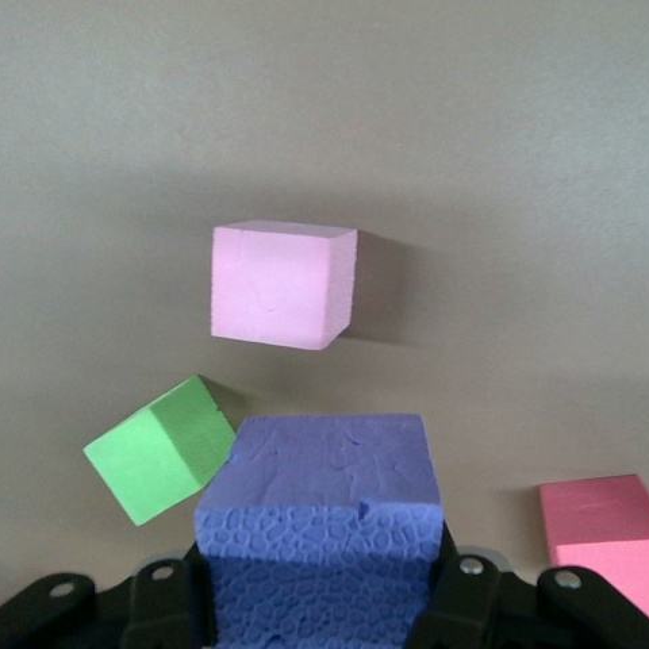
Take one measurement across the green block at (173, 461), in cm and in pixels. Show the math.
True size: about 6.0 cm
Opposite edges: (139, 410), (194, 493)
Apparent size = sqrt((194 - 139)^2 + (493 - 410)^2) = 100 px
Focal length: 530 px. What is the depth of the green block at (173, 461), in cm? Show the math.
Depth = focal length * true size / apparent size = 530 * 6.0 / 100 = 31.8 cm
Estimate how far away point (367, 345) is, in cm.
33.0
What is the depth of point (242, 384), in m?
0.36
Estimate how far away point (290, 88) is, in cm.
30.0
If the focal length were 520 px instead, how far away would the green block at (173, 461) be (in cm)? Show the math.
Depth = focal length * true size / apparent size = 520 * 6.0 / 100 = 31.2 cm
